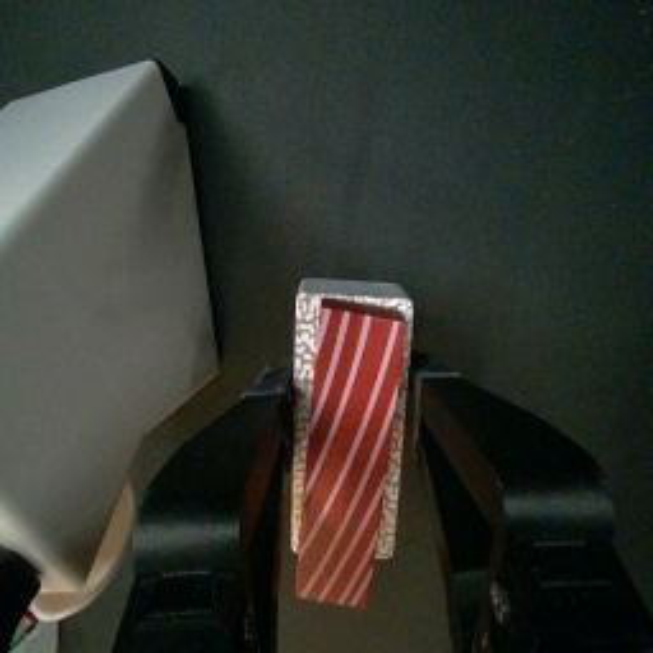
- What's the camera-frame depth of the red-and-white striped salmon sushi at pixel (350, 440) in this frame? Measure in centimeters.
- 12.1 cm.
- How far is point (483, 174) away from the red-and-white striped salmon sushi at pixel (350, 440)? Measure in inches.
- 3.6 in.
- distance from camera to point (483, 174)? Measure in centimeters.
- 15.2 cm.
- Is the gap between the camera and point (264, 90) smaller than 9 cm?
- No.
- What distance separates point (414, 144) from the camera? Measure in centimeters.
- 15.4 cm.
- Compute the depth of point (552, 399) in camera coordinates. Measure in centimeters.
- 16.0 cm.
